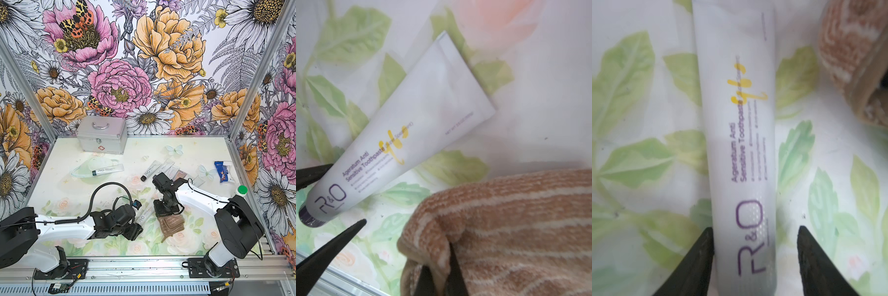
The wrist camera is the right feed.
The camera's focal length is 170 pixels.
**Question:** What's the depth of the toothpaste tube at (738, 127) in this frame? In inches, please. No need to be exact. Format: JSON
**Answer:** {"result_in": 3}

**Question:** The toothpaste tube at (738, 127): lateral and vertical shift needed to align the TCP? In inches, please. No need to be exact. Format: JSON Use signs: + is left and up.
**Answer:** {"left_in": 0, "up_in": 2}

